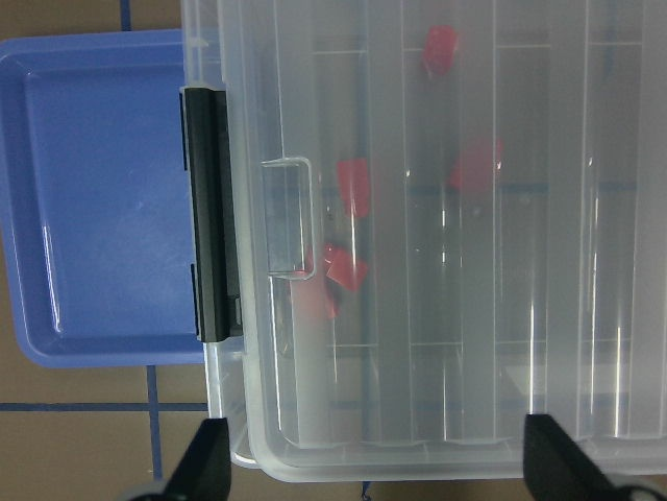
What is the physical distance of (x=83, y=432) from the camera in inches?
21.60

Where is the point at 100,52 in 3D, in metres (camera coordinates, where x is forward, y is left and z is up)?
(0.466, 0.228, 0.193)

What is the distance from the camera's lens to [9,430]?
55.1cm

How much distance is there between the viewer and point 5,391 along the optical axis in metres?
0.544

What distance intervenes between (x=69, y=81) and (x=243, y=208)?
291 millimetres

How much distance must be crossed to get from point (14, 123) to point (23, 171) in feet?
0.157

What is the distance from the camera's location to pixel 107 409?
0.544 m

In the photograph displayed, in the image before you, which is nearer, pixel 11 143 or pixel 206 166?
pixel 206 166

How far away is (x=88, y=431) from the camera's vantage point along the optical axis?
54.9 cm

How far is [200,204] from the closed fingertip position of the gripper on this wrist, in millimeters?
222

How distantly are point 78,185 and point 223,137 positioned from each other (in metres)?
0.259

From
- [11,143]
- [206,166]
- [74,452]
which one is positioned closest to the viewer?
[206,166]

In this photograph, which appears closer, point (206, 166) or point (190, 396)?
point (206, 166)

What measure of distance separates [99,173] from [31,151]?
0.240ft

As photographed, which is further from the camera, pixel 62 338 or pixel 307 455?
pixel 62 338

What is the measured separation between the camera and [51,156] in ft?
1.652

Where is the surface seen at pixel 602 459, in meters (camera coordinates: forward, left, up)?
(0.333, -0.184, -0.143)

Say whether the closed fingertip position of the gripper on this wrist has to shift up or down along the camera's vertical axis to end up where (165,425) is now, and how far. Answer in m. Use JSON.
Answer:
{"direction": "down", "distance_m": 0.137}

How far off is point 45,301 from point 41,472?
20.8cm

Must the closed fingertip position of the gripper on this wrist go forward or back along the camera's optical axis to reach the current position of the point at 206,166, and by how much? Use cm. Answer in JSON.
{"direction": "forward", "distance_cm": 17.0}

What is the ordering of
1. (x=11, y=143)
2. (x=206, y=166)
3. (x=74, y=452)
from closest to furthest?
(x=206, y=166) < (x=11, y=143) < (x=74, y=452)

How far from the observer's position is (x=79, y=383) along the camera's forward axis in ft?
1.771

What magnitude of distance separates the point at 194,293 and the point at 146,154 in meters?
0.221

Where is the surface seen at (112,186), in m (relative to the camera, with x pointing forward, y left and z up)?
(0.507, 0.235, 0.069)

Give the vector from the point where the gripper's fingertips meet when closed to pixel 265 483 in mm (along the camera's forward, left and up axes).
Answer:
(389, 93, -205)

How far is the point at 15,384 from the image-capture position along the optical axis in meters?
0.542

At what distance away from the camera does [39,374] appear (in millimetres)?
539
